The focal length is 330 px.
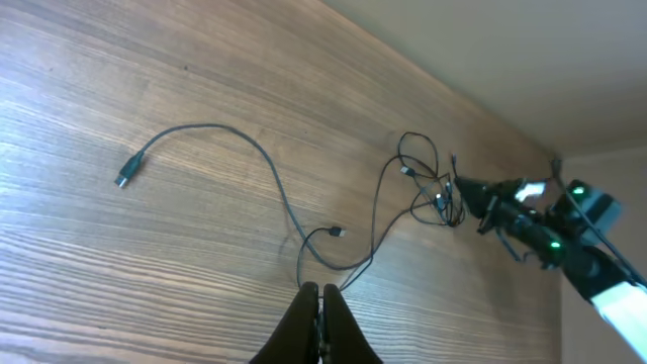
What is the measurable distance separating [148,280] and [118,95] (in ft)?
0.780

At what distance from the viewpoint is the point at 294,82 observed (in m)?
0.556

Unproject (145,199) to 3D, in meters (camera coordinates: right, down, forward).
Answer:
(-0.228, 0.021, 0.416)

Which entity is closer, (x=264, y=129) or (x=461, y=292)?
(x=264, y=129)

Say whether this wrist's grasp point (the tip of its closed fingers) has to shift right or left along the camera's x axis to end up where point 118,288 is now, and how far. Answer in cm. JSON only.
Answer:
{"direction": "left", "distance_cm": 24.4}

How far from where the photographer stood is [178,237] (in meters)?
0.430

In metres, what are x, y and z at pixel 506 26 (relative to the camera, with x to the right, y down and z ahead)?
(0.339, -0.290, 0.603)

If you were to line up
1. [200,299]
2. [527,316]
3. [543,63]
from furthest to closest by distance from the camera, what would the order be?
[527,316], [543,63], [200,299]

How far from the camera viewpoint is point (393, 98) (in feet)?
2.214

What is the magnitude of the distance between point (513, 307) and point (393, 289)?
1.292 feet

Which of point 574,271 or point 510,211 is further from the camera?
point 510,211

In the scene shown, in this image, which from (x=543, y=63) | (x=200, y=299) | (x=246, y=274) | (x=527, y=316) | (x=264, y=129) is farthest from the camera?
(x=527, y=316)

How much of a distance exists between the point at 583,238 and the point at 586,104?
1.544 ft

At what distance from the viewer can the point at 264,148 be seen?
1.674 ft

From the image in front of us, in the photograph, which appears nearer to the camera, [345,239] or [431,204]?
[345,239]

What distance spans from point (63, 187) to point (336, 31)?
1.640ft

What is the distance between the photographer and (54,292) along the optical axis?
14.07 inches

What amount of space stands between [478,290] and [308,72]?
596mm

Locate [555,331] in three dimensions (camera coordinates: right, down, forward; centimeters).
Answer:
(62.5, 40.0, 87.6)

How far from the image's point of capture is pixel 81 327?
0.366 metres

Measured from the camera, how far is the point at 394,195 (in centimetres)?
64.0

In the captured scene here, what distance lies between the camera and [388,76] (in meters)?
0.676

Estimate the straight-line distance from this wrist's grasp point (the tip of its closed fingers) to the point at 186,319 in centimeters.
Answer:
39.8

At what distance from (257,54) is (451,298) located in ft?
1.989

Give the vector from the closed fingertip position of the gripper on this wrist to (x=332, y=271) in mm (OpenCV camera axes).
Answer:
(14, 113, 448)

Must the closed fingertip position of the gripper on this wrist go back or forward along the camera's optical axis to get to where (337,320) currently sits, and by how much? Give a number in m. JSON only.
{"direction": "back", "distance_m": 0.026}

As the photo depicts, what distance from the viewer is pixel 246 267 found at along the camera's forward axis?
471 millimetres
